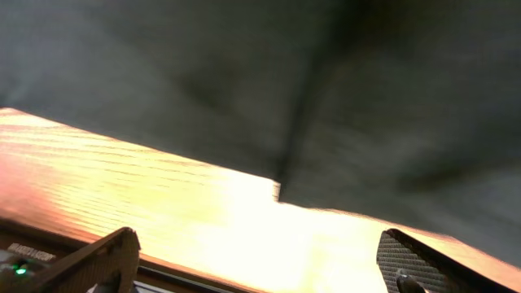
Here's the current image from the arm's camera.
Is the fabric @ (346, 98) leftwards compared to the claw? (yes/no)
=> no
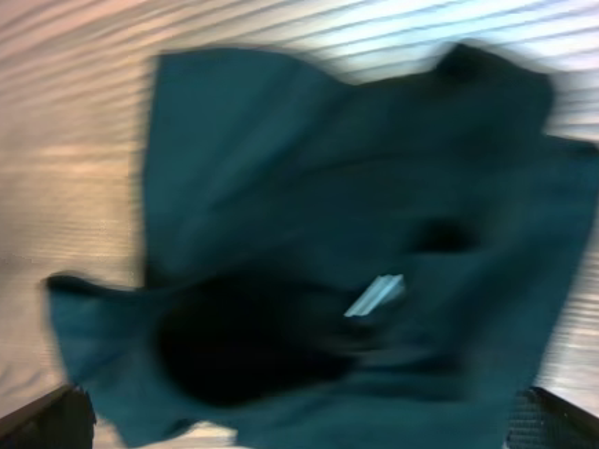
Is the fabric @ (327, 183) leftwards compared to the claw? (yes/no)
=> no
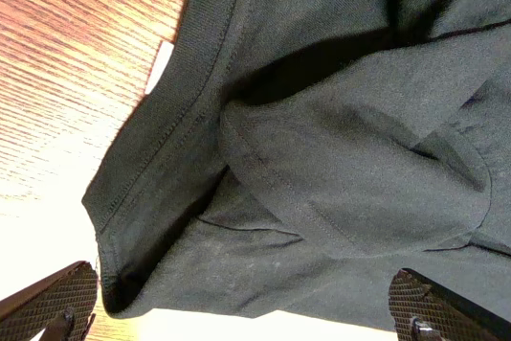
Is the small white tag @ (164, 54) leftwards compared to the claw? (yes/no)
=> yes
